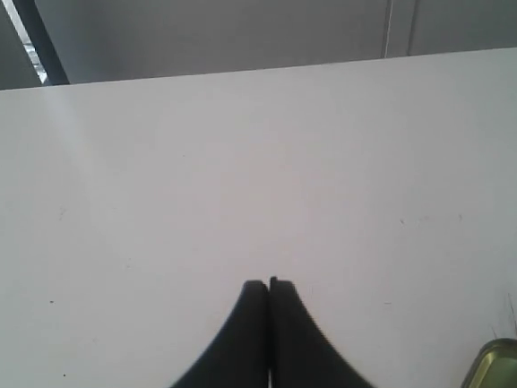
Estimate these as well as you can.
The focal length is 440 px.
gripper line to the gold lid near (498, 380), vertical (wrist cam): Down 16.1 cm
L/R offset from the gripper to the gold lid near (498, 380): Right 16.5 cm
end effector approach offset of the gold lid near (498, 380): 14.8 cm
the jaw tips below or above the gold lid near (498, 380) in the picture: Above
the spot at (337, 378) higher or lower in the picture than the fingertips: Lower
